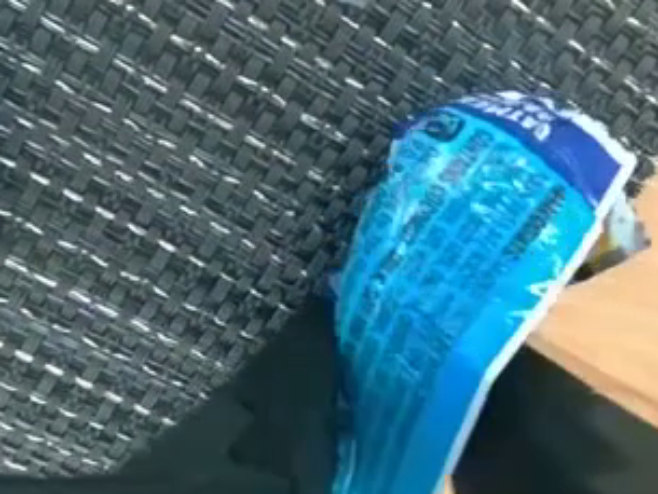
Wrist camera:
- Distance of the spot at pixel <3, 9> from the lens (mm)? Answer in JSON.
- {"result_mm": 95}
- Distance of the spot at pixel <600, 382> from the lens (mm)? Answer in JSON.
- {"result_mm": 127}
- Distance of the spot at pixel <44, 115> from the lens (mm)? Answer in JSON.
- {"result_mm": 101}
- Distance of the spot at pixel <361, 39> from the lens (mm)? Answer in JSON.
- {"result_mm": 99}
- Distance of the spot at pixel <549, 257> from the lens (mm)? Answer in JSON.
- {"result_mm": 73}
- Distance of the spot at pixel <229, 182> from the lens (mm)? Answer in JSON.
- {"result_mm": 107}
